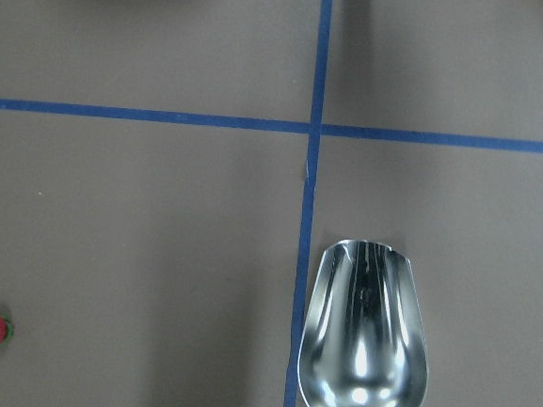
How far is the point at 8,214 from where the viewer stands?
39.9 cm

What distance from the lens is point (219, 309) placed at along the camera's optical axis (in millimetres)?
378

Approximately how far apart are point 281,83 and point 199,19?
99 millimetres

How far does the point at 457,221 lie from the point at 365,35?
0.611 feet

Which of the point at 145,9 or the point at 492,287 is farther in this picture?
the point at 145,9

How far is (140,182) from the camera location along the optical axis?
15.52 inches

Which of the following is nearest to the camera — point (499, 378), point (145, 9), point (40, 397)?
point (499, 378)

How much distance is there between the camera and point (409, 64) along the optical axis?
38.9 cm

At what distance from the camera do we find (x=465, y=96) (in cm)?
38.3

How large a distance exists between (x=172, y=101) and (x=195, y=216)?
4.24 inches

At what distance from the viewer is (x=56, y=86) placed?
0.409 metres

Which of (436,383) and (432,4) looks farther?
(432,4)

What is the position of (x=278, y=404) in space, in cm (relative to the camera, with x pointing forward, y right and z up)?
(36.6, 0.6, -17.0)

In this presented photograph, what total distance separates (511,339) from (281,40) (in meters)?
0.328

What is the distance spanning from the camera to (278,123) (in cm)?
39.1

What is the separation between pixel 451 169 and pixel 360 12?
165 mm

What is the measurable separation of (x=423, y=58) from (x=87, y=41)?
31.1 cm

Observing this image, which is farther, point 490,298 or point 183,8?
point 183,8

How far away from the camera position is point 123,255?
38.8 centimetres

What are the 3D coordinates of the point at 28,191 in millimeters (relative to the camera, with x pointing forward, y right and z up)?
(400, -220, 11)

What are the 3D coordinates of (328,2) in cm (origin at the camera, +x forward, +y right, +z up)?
(40.0, 5.3, 18.6)

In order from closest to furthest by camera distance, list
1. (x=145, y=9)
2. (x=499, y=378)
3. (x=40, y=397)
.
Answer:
(x=499, y=378)
(x=40, y=397)
(x=145, y=9)

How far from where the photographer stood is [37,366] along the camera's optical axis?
15.07 inches
